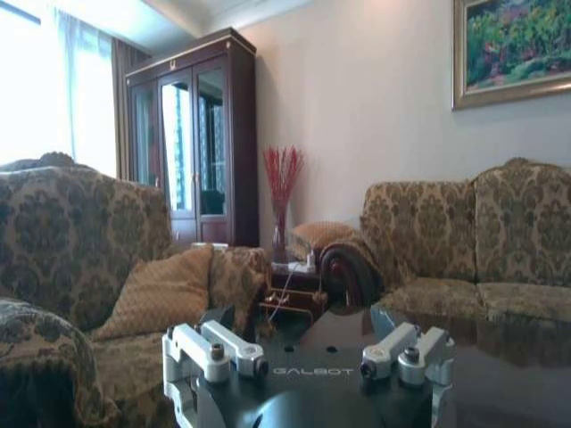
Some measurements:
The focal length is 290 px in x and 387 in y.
The range offset of pixel (x=528, y=43) beyond pixel (x=22, y=360) is 1.44 m.
Pixel (x=493, y=159) sits 2.12 m from the camera.
Measured point to point, pixel (x=239, y=261) and pixel (x=147, y=234) are 0.55 m apart.
Going straight from pixel (x=484, y=62) to pixel (x=528, y=43) covers 0.26 m.
The range from the camera to pixel (x=484, y=62) is 2.13 m.
The depth of pixel (x=149, y=159) is 3.31 m.
